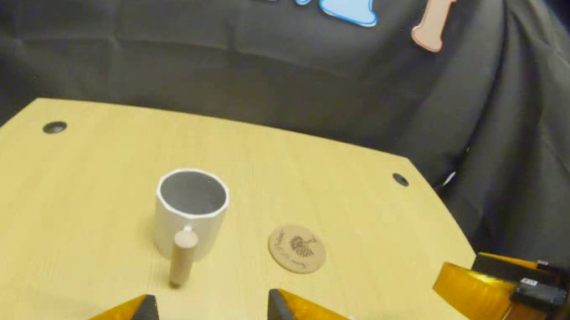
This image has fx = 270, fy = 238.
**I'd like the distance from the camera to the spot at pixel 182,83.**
24.9 inches

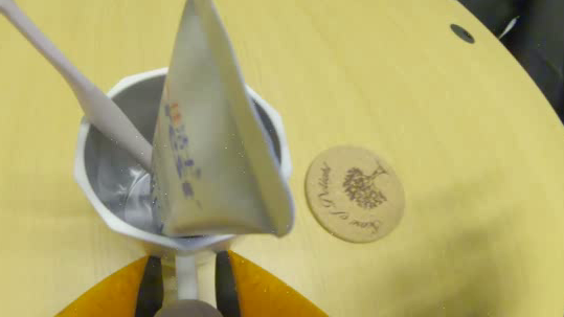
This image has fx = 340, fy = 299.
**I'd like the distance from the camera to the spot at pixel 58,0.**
12.0 inches

